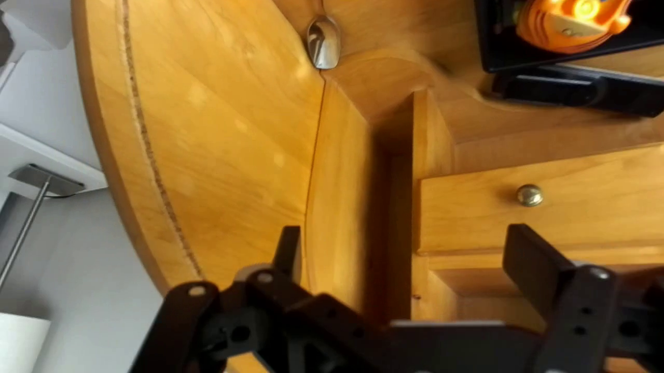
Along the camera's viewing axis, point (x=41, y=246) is 1.320 metres out.
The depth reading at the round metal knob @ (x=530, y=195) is 0.323 metres.
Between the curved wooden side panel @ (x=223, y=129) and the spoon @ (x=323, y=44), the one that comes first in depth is the curved wooden side panel.
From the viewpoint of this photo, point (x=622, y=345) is 0.114 metres away.
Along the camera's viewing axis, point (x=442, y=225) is 0.367 metres out.
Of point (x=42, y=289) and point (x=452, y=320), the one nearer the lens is point (x=452, y=320).
